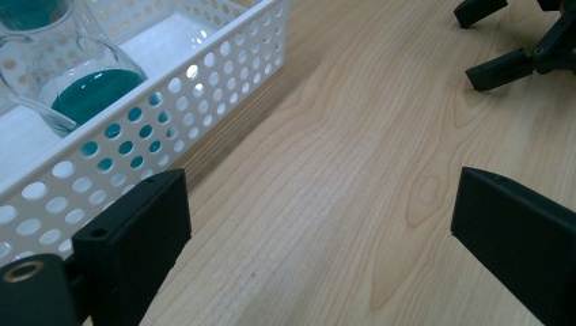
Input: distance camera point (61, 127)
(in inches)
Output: It's about 6.4 in away.
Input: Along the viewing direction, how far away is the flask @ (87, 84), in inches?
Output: I'd say 6.1 in.
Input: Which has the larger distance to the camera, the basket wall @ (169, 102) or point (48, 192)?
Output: The basket wall @ (169, 102) is the more distant one.
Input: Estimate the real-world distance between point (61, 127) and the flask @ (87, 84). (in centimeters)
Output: Around 2.9 cm, point to point.
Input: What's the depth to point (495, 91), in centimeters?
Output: Depth: 25.3 cm.
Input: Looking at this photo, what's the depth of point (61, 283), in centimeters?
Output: The camera is 5.3 cm from point (61, 283).
